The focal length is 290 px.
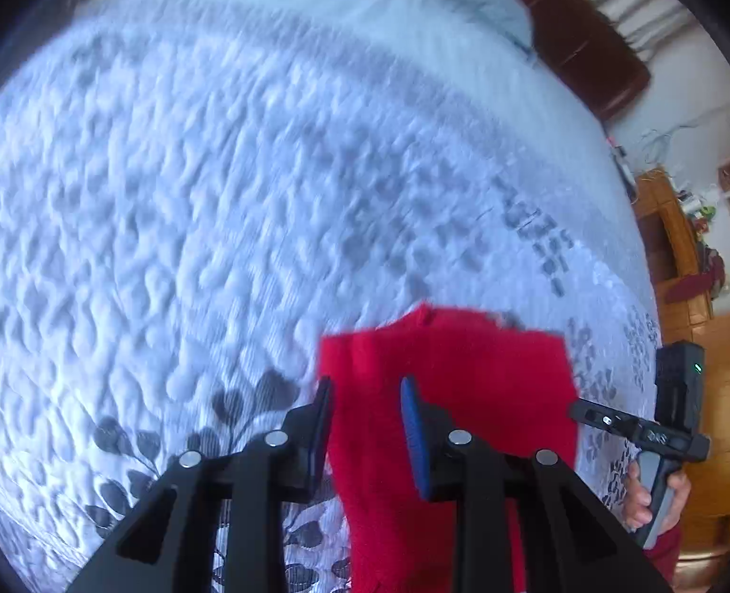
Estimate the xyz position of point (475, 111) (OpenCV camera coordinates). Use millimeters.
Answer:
(177, -301, 377)

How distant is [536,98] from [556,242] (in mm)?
532

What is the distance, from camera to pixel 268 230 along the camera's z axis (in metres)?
0.180

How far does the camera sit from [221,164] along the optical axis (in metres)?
0.176

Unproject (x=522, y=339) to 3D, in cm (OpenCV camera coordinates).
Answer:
(14.8, 4.0, 24.3)

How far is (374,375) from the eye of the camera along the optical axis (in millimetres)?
172

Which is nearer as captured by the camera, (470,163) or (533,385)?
(533,385)

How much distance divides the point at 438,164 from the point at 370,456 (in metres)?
0.289

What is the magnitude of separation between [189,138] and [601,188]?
0.917 m

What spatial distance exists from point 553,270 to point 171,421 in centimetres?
43.3

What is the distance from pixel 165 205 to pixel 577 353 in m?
0.465

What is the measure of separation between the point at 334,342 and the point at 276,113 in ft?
0.659

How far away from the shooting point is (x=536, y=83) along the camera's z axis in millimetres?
621

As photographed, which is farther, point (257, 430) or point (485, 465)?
point (257, 430)

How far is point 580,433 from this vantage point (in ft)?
0.890

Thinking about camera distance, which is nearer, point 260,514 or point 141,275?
point 260,514

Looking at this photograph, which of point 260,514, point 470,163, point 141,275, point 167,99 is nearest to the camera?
point 260,514

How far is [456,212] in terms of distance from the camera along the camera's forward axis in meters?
0.282

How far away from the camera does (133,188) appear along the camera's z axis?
0.141 meters

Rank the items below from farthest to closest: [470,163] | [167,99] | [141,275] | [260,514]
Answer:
[470,163] > [167,99] > [141,275] > [260,514]

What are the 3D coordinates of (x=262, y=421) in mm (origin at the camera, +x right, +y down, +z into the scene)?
(-57, 69, 144)

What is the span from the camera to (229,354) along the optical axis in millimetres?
148

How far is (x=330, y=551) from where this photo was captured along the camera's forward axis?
0.131m
